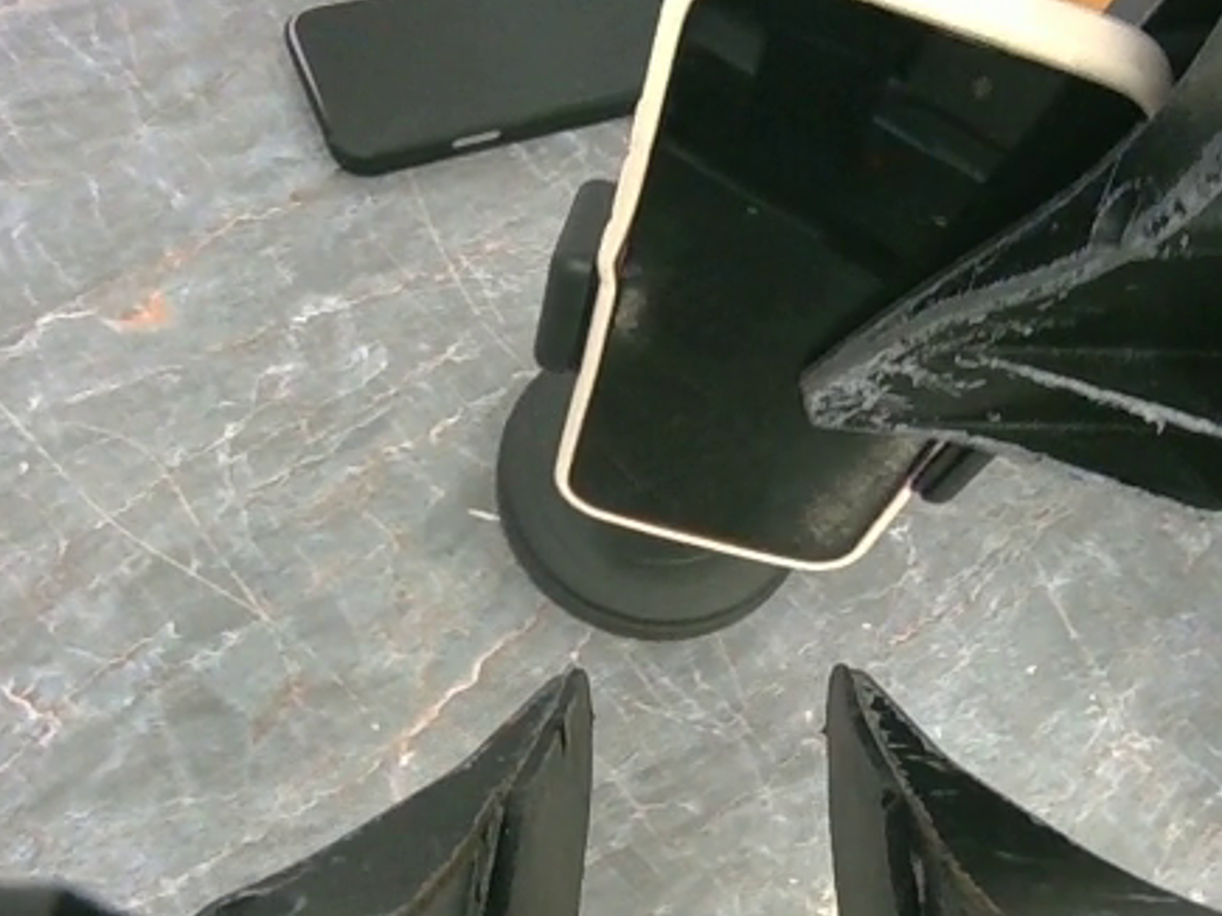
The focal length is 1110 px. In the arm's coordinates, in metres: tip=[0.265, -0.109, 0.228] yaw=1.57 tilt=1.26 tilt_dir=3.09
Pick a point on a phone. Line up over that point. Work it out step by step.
Phone: pixel (858, 91)
Going straight down, the gripper lands at: (601, 867)
Error right in the picture ~ 0.017 m
Error up in the picture ~ 0.082 m
Picture right, in the arm's axes = (cos(yaw), sin(yaw)) = (cos(1.57), sin(1.57)) = (0.001, 1.000)
Picture up, in the arm's axes = (-sin(yaw), cos(yaw)) = (-1.000, 0.001)
Move = error right * picture right + error up * picture up = 0.017 * (0.001, 1.000) + 0.082 * (-1.000, 0.001) = (-0.082, 0.017) m
Goal = tip + move = (0.265, -0.109) + (-0.082, 0.017) = (0.183, -0.092) m
Length of the move = sqrt((-0.082)**2 + 0.017**2) = 0.084 m
Lined up before the move (within 0.02 m)? 0.084 >= 0.02, so no
